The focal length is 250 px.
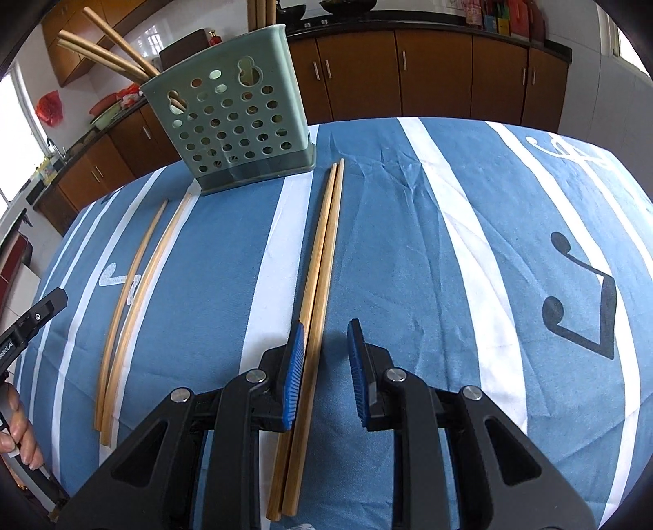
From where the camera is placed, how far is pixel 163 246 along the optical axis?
21.2 cm

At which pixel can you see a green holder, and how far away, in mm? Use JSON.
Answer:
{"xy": [241, 110], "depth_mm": 178}

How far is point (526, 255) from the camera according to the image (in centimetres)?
13.8

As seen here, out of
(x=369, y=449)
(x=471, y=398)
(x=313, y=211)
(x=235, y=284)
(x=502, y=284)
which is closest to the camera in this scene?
(x=471, y=398)

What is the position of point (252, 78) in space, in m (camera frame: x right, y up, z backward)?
(-0.059, 0.148, -0.154)

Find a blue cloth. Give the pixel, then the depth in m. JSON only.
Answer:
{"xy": [408, 245], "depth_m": 0.162}

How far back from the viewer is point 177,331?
0.507 feet

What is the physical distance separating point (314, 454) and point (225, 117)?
0.827ft

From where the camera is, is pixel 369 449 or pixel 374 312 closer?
pixel 369 449

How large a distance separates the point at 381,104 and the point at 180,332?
139.1cm

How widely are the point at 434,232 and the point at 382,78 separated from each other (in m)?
1.262

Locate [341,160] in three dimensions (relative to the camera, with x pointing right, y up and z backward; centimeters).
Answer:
(1.5, 10.1, -22.9)

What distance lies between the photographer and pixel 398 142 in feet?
0.799

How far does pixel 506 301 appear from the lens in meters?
0.124

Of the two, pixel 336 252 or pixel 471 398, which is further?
pixel 336 252

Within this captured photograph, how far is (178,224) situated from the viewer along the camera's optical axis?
9.08 inches

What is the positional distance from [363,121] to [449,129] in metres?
0.110

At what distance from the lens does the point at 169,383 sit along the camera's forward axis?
0.131 metres

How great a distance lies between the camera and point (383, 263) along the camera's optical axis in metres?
0.157
